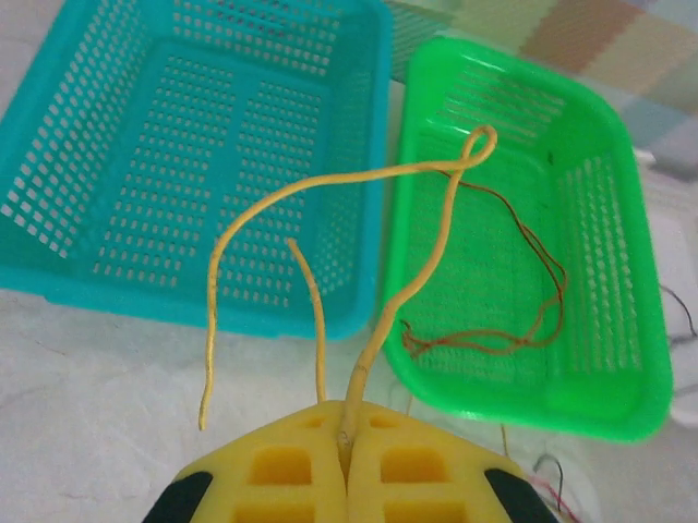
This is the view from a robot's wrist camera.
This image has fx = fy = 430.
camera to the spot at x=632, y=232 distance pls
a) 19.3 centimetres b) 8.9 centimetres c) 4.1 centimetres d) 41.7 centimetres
d
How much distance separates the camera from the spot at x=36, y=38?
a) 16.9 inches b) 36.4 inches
a
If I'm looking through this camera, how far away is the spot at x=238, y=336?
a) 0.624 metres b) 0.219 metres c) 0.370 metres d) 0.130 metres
c
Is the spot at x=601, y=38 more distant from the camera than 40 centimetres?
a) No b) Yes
b
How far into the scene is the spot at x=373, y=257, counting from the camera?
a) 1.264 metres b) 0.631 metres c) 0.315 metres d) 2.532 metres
c
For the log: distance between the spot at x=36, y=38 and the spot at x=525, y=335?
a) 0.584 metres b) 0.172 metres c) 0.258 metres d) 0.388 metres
a
